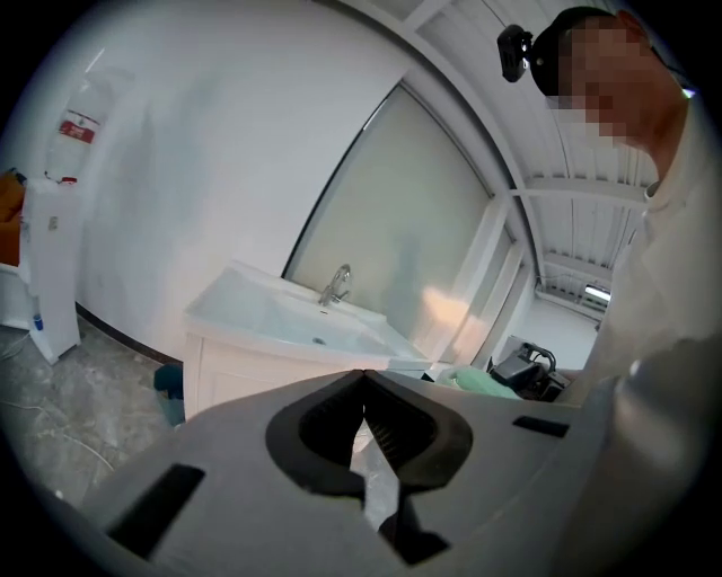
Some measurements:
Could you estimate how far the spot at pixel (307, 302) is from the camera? 82.6 cm.
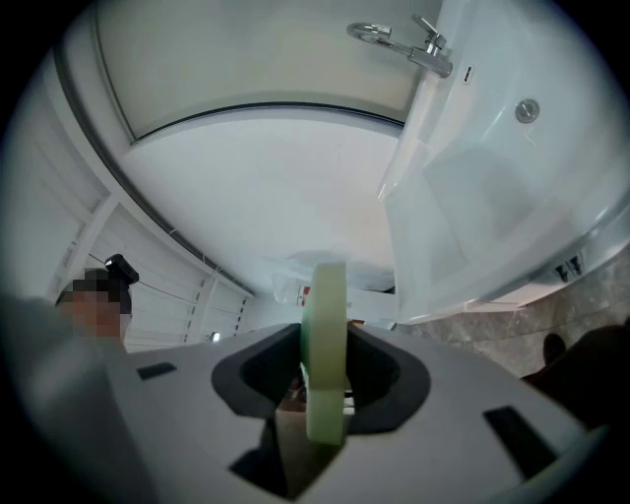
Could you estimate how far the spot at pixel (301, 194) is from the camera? 69.9 cm.
